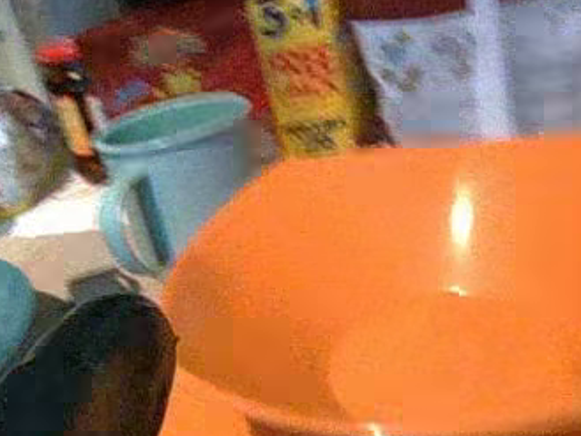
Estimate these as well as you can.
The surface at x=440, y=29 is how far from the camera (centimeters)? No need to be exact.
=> Roughly 39cm.
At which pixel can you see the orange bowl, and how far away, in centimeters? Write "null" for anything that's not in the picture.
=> x=468, y=290, 27cm
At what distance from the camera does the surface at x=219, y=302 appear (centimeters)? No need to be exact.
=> Roughly 25cm.
